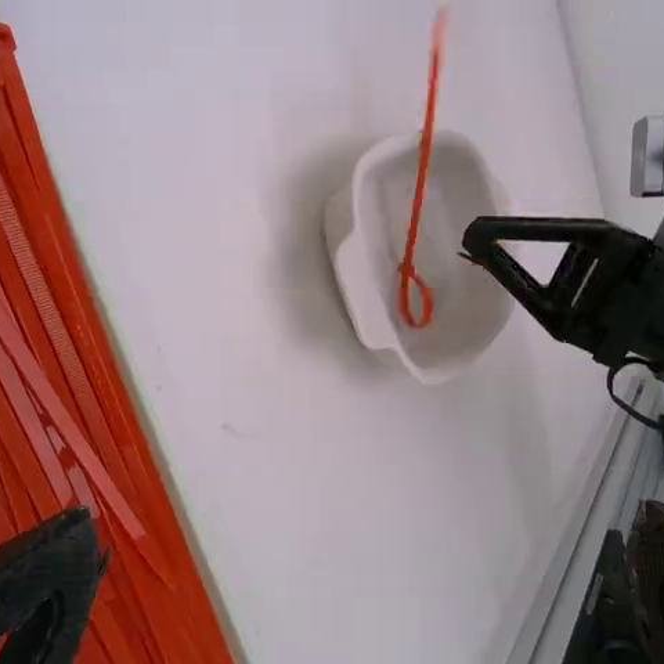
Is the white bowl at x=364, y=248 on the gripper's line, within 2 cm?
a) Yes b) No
a
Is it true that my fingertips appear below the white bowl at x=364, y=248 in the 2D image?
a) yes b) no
a
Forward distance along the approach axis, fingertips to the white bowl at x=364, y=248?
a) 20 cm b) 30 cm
a
